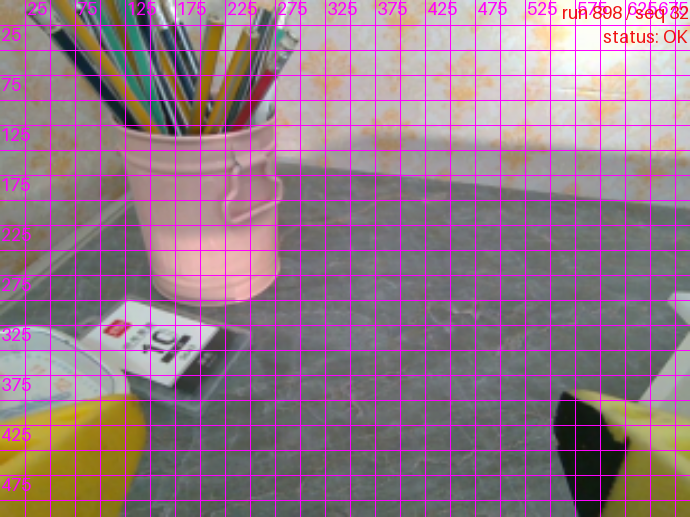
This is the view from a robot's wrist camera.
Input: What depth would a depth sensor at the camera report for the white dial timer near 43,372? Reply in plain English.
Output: 7.5in.
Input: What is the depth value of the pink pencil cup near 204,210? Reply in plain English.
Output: Estimated at 9.3in.
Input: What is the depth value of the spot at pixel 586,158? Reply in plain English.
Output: About 17.9in.
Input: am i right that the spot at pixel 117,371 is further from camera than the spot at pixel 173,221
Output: No
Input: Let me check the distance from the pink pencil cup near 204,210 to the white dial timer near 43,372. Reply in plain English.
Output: 4.3in
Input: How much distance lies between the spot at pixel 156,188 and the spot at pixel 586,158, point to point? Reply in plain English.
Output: About 17.2in, straight-line.
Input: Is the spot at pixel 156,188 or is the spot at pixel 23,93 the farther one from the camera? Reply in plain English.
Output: The spot at pixel 23,93 is more distant.
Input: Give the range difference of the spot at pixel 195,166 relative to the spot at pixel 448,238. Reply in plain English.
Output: Approximately -5.6in.
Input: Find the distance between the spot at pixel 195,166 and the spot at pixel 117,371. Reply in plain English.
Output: About 4.2in apart.
